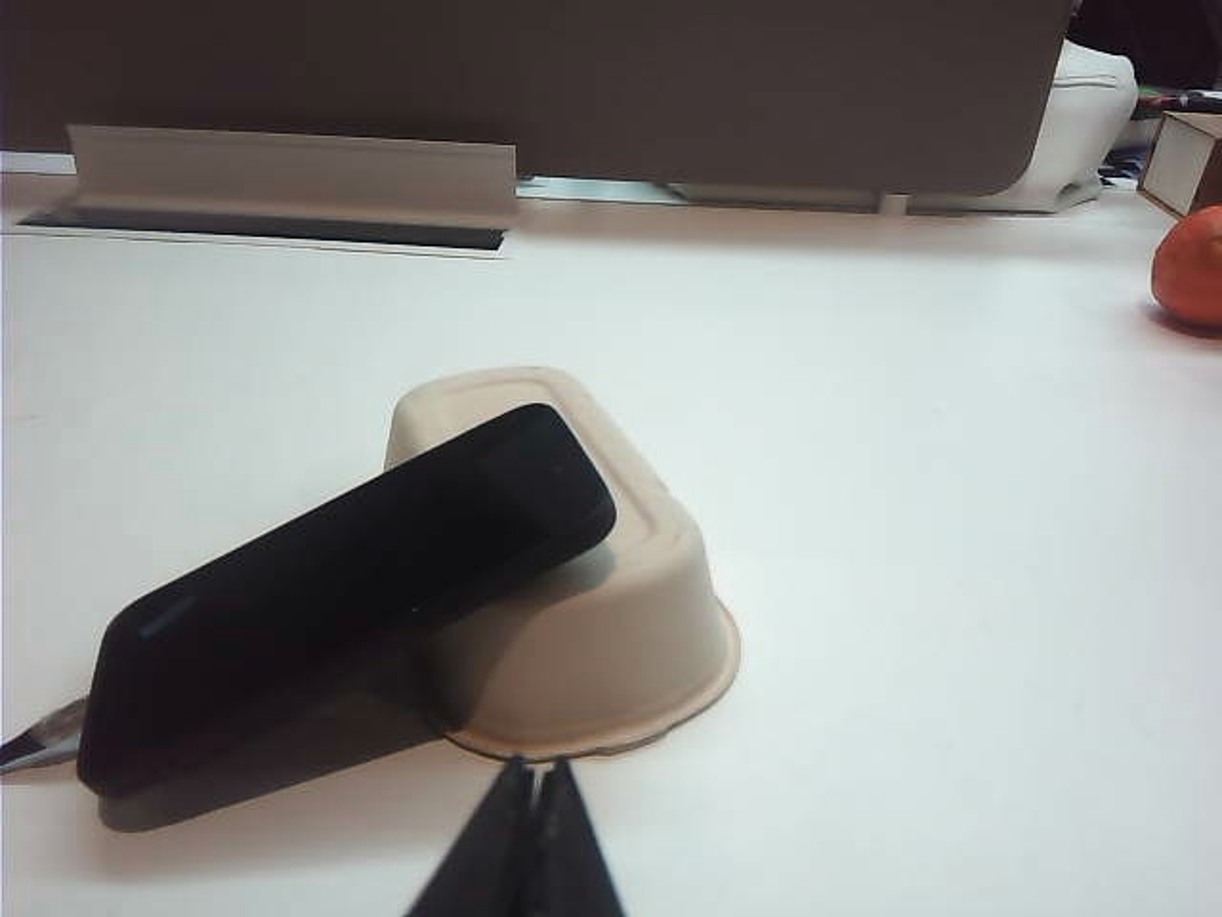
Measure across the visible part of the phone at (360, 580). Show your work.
True span ≈ 16.4 cm
Edge pixels: (85, 724), (589, 461)
Apparent span = √((589 - 85)² + (724 - 461)²) = 568 px
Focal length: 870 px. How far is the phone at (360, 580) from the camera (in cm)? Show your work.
Distance from the camera = focal length × true span / apparent span = 870 × 16.4 / 568 = 25.1 cm
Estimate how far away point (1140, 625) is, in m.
0.330
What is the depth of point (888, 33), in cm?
67.7
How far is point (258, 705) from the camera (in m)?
0.239
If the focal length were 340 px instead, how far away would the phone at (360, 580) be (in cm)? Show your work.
Distance from the camera = focal length × true span / apparent span = 340 × 16.4 / 568 = 9.8 cm
